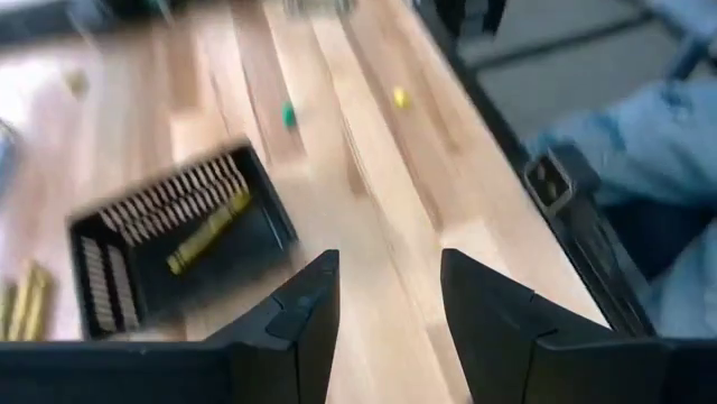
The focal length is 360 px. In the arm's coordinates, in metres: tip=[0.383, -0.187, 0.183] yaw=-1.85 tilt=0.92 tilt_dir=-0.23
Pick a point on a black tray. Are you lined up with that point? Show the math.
Black tray: at (247, 235)
Spot straight below the gripper: (393, 367)
Error right in the picture ≈ -0.126 m
Error up in the picture ≈ 0.109 m
Picture right, in the arm's axes = (cos(yaw), sin(yaw)) = (cos(-1.85), sin(-1.85)) = (-0.276, -0.961)
Picture up, in the arm's axes = (-sin(yaw), cos(yaw)) = (0.961, -0.276)
Move = error right × picture right + error up × picture up = -0.126 × (-0.276, -0.961) + 0.109 × (0.961, -0.276) = (0.140, 0.091) m
New position = tip + move = (0.383, -0.187) + (0.140, 0.091) = (0.523, -0.096) m
Distance to move = √(0.140² + 0.091²) = 0.167 m
Lined up (within 0.02 m)? 0.167 ≥ 0.02, so no
